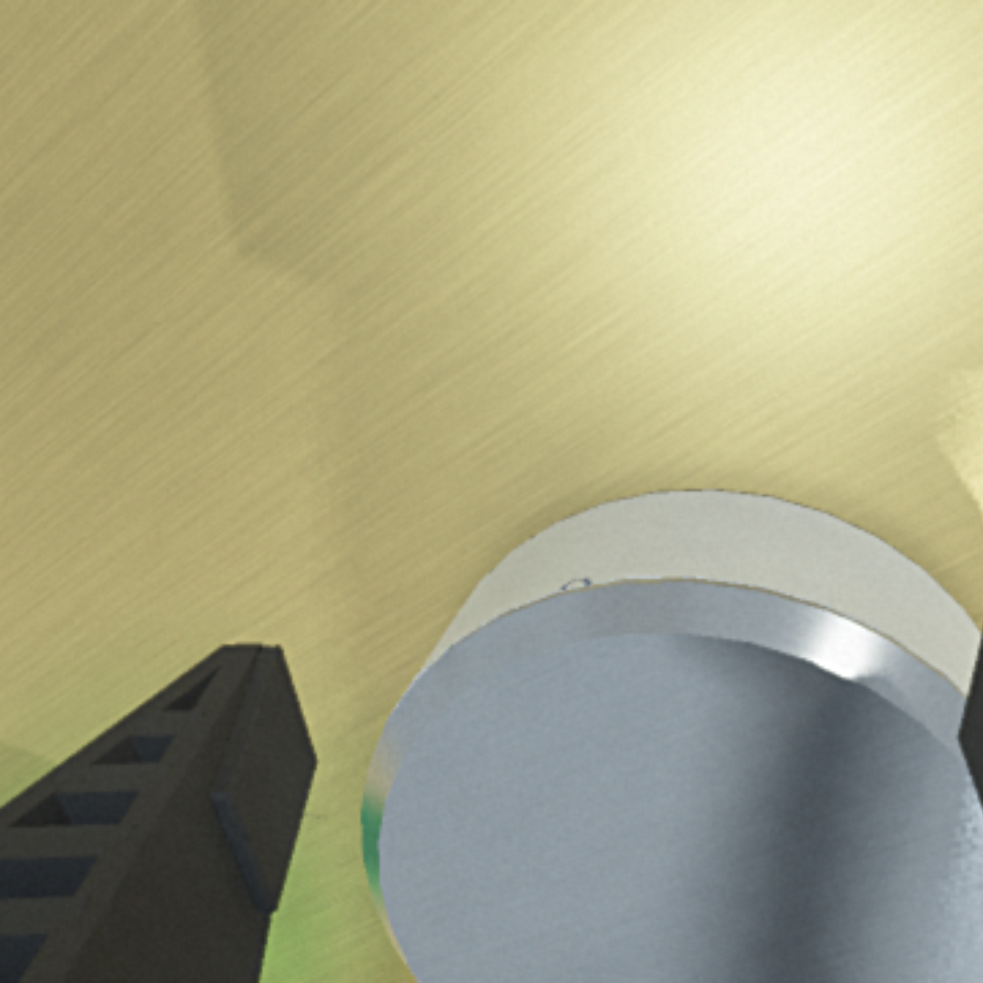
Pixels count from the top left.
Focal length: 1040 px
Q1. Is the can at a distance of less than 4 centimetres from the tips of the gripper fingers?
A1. yes

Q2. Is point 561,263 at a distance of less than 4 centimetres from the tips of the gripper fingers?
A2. no

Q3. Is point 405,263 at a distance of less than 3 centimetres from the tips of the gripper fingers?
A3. no

